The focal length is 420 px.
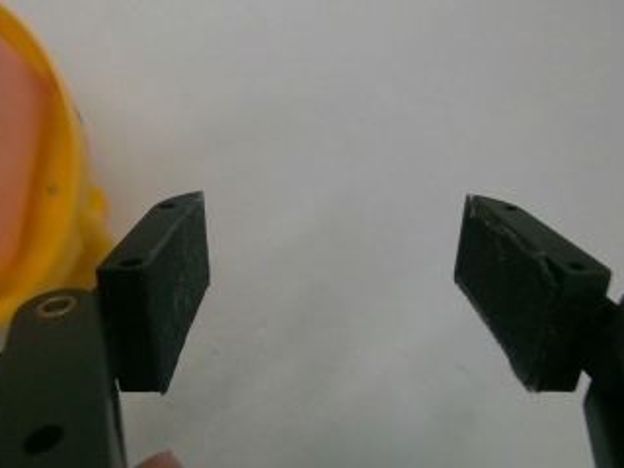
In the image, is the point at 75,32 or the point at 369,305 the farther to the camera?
the point at 75,32

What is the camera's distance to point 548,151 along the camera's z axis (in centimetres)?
22.0

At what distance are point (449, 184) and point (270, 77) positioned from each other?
104mm

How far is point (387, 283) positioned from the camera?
6.82 inches

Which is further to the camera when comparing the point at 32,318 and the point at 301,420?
the point at 301,420

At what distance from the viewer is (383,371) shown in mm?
157

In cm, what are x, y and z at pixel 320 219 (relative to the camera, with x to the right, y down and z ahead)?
(0.4, -0.6, 18.2)

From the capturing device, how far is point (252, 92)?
0.686 ft

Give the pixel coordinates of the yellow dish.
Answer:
[63,170]

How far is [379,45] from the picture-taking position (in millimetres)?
238

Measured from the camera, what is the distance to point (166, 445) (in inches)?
5.34

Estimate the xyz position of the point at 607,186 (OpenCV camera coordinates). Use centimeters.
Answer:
(15.0, -2.4, 21.5)

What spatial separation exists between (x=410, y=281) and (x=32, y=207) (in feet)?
0.462

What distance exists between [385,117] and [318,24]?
0.073 metres

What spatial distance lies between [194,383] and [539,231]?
0.117m

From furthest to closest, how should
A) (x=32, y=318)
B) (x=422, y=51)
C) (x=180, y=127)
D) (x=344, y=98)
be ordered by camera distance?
(x=422, y=51), (x=344, y=98), (x=180, y=127), (x=32, y=318)

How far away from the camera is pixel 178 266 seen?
9.1 cm

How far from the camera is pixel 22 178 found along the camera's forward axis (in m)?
0.133
